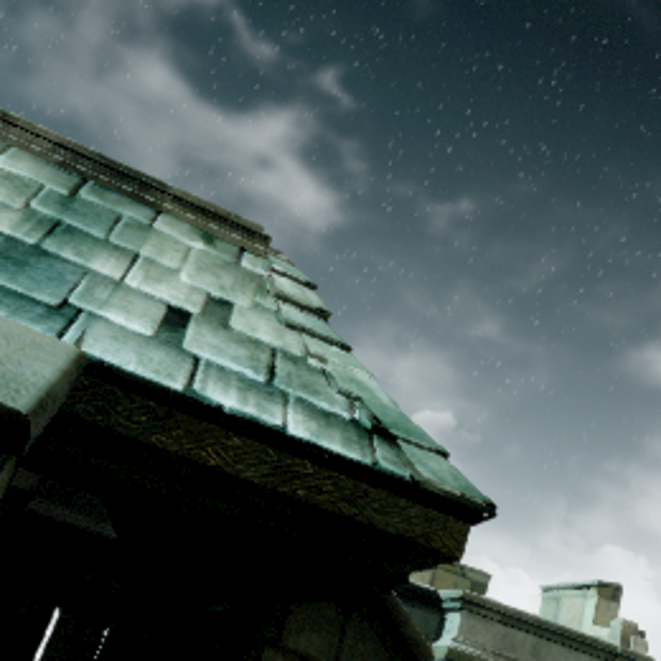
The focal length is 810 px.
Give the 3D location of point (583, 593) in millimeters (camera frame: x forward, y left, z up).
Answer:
(17703, -5624, -5816)

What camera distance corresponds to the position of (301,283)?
4.81 meters

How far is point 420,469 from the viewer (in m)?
3.67

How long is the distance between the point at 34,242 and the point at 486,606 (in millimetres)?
12811

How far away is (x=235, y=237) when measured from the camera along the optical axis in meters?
4.94

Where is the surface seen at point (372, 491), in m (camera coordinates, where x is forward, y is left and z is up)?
(3.60, -0.19, -0.71)

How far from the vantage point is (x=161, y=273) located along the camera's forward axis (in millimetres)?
4329

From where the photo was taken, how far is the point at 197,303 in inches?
165

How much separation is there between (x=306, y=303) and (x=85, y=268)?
1263 mm

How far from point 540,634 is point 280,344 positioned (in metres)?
12.8

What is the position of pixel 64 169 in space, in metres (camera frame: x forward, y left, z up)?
(4.76, 1.50, 0.92)

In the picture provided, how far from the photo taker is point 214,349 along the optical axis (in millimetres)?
3882

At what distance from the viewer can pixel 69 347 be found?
10.9 ft

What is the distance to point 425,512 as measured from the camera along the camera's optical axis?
3.64m

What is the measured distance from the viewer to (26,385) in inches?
109

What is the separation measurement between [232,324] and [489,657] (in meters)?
12.3

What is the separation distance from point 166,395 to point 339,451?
772 mm

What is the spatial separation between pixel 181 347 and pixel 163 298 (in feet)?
1.39

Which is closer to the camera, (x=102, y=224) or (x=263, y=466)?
(x=263, y=466)
